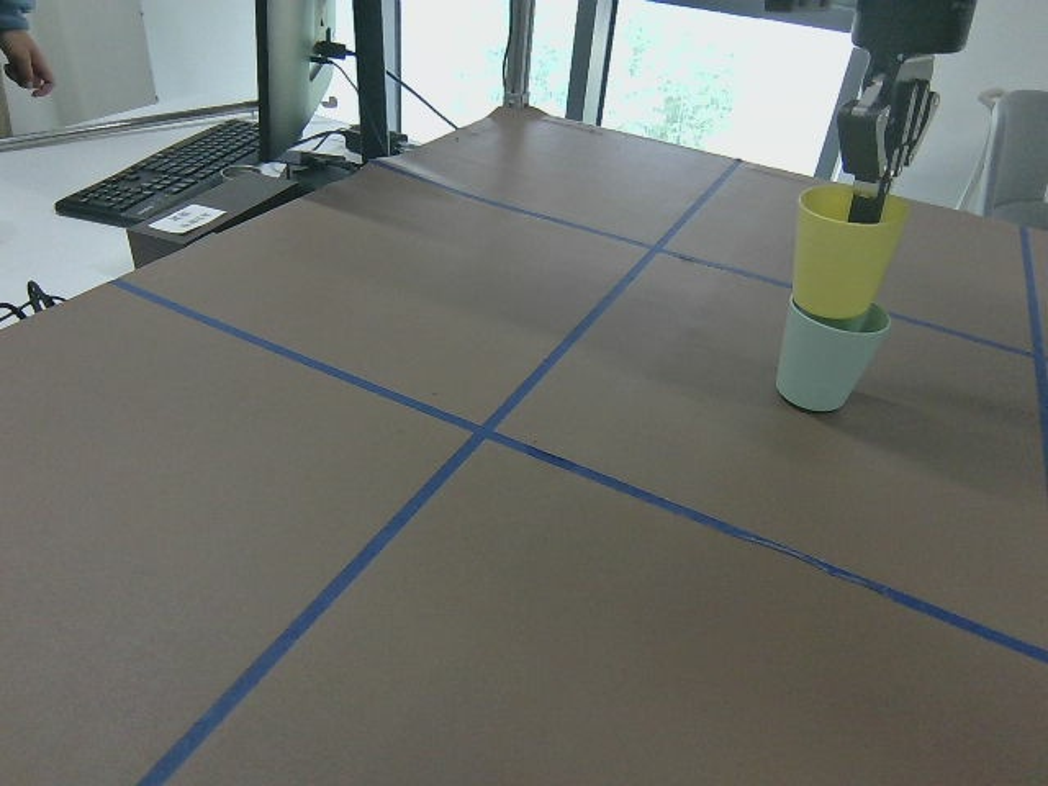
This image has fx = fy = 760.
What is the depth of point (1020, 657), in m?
0.445
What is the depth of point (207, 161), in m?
1.161
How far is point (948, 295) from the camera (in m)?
0.830
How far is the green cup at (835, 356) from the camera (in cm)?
57.6
